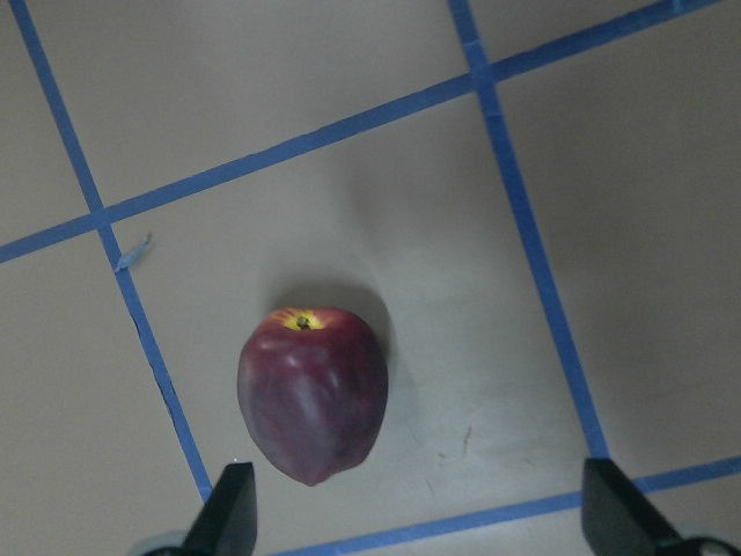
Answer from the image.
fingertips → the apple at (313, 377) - 97mm
